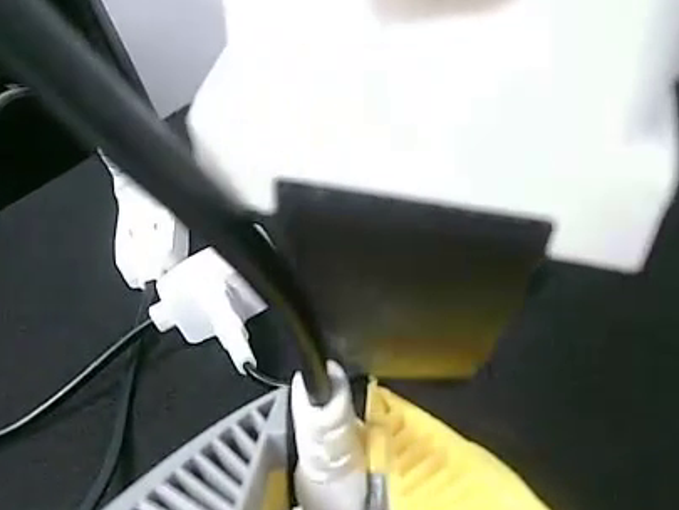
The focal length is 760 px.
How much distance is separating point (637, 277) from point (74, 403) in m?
0.22

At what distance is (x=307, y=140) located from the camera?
0.214ft

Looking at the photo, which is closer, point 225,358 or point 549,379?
point 549,379

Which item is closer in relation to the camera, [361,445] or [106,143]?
[106,143]

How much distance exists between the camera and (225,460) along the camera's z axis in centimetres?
10.9

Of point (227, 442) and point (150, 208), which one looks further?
point (150, 208)

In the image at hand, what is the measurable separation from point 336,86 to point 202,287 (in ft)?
0.80

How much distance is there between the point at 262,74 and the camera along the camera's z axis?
6.2 cm

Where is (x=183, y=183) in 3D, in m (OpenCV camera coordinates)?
(-0.015, -0.007, 0.075)

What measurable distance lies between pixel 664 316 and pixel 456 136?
0.23 metres

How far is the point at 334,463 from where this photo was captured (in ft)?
0.38

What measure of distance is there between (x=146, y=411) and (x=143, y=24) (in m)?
1.13

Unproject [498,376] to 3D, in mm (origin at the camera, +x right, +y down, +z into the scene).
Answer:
(55, 42, 261)

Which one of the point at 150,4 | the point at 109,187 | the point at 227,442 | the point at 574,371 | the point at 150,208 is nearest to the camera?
the point at 227,442

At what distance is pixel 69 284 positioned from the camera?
369mm

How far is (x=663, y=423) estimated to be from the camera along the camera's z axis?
23.2cm

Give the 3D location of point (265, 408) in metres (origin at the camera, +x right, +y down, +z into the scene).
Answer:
(-0.012, 0.025, 0.123)

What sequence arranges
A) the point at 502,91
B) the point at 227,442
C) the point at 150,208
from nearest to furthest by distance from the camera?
the point at 502,91
the point at 227,442
the point at 150,208

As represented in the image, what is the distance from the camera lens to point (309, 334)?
4.08 inches

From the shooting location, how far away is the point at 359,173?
0.220 ft

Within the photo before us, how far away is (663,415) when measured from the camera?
23.4cm

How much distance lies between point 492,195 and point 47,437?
27.6 centimetres
